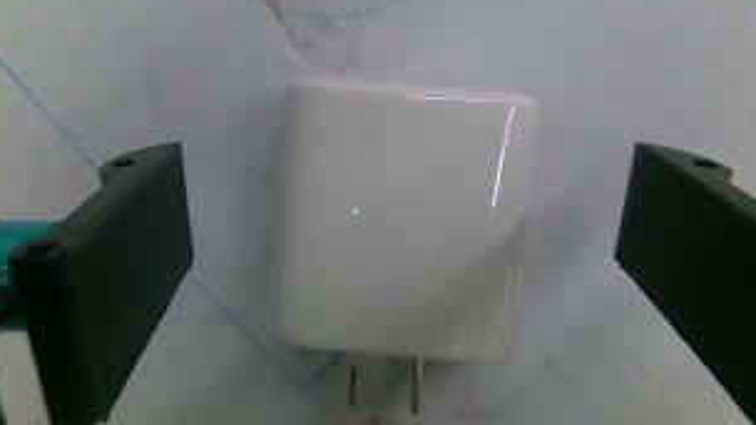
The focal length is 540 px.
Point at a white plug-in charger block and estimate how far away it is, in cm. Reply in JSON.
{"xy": [404, 172], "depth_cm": 9.6}
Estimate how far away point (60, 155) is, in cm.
12.6
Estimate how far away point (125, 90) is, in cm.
12.5
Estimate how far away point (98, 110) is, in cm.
12.5
